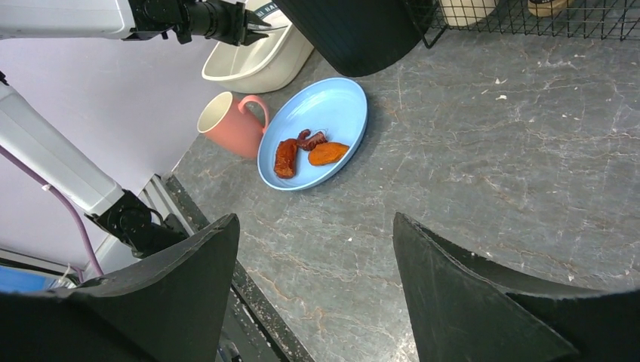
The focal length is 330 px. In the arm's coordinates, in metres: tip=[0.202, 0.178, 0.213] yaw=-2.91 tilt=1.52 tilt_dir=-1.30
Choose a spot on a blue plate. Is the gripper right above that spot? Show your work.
Blue plate: at (332, 105)
Spot straight below the gripper: (447, 313)
Error right in the picture: about -0.103 m
Error up in the picture: about 0.324 m
Picture right, in the arm's axes = (cos(yaw), sin(yaw)) = (cos(-2.91), sin(-2.91)) = (-0.973, -0.230)
Picture up, in the arm's axes = (-sin(yaw), cos(yaw)) = (0.230, -0.973)
Move = error right * picture right + error up * picture up = -0.103 * (-0.973, -0.230) + 0.324 * (0.230, -0.973) = (0.175, -0.292) m
New position = tip + move = (0.202, 0.178) + (0.175, -0.292) = (0.377, -0.114) m
Length of the move = sqrt(0.175^2 + (-0.292)^2) = 0.340 m
Lined up (within 0.02 m)? 0.340 >= 0.02, so no
